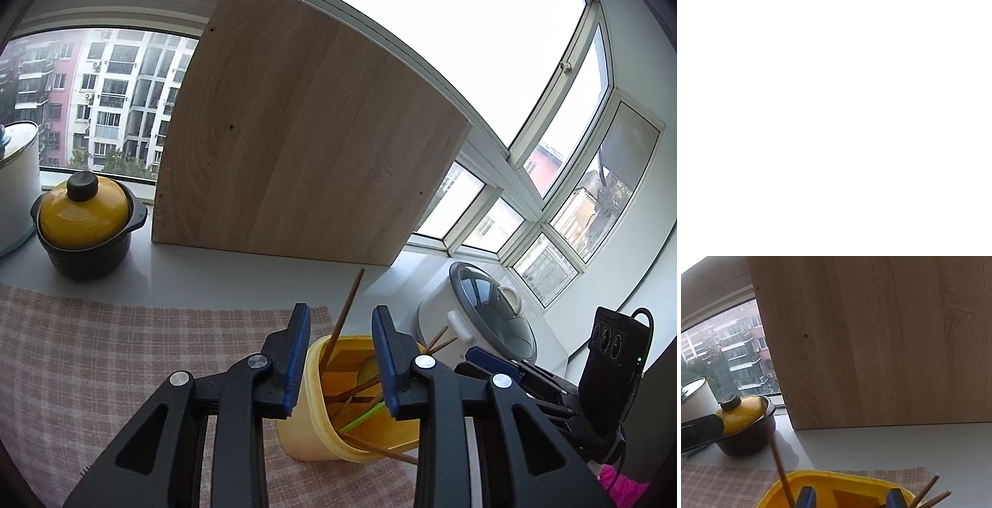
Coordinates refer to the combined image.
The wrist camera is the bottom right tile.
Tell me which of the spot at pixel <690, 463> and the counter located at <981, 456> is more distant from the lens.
the spot at pixel <690, 463>
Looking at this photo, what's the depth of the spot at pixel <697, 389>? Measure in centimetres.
about 56.1 cm
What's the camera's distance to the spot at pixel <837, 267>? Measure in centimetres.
about 39.3 cm
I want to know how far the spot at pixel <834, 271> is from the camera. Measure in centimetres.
about 39.7 cm
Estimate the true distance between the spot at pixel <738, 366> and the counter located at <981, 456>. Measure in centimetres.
about 67.9 cm
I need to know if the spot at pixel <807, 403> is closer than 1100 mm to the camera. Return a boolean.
true
